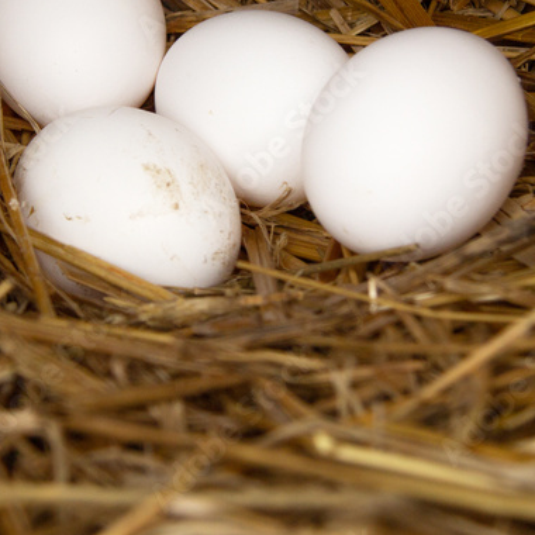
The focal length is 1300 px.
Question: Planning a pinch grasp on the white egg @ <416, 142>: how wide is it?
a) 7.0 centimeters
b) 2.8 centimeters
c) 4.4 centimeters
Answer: c

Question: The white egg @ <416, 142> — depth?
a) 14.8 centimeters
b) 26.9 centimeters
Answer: b

